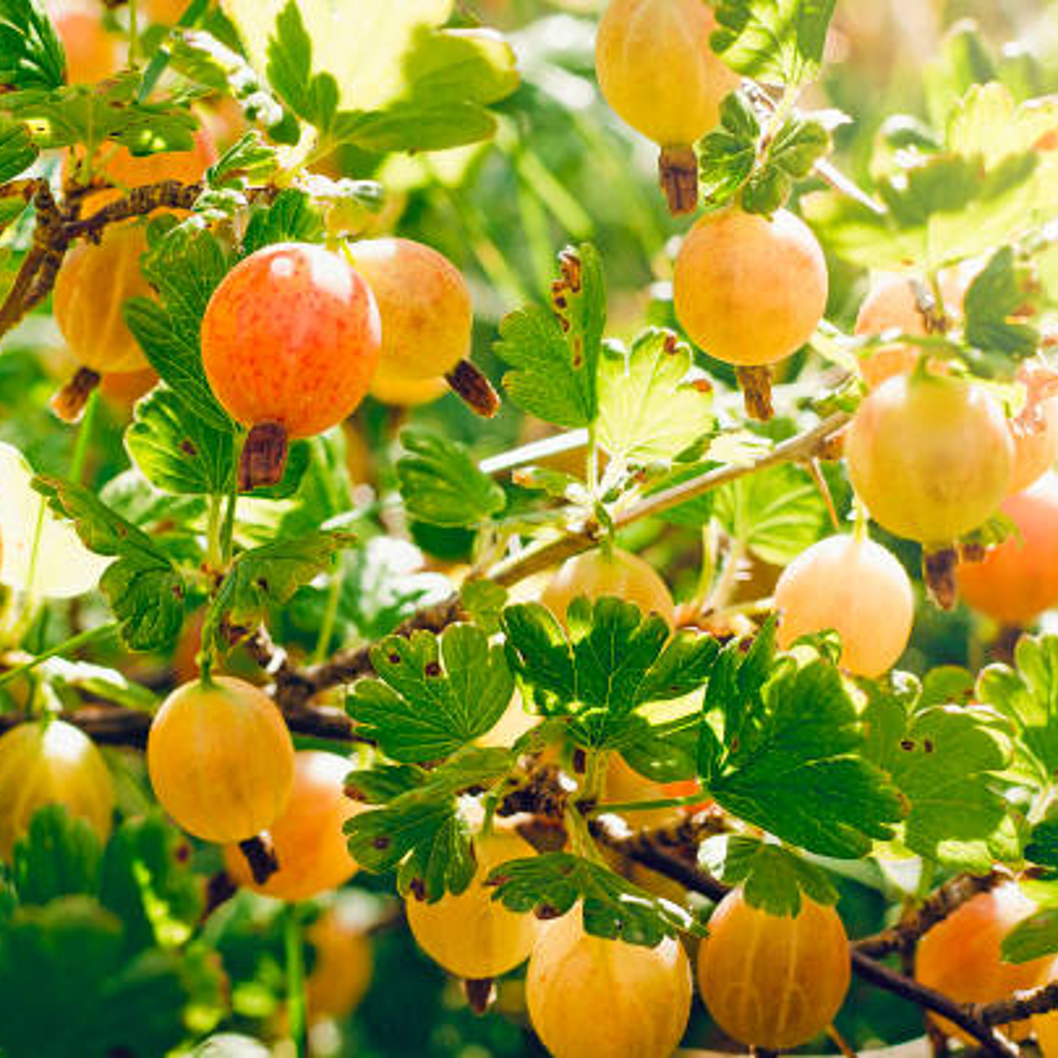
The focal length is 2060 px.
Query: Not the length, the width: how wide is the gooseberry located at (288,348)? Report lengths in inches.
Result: 0.7 inches
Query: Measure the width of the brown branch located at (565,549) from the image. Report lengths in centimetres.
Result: 0.3 centimetres
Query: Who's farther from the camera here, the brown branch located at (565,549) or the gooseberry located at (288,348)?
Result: The brown branch
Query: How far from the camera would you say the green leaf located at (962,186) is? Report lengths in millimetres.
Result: 209 millimetres
